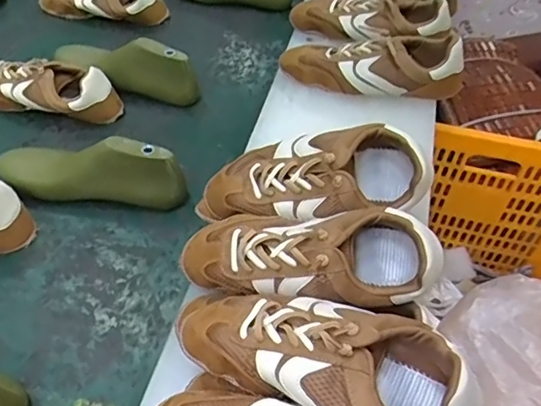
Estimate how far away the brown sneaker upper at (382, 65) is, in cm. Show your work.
Endpoints: (281, 69), (464, 51)
Actual span ≈ 26.3 cm
Apparent span = √((464 − 281)² + (69 − 51)²) = 184 px
Focal length ≈ 520 px
Depth = focal length × actual span / apparent span = 520 × 26.3 / 184 = 74.3 cm
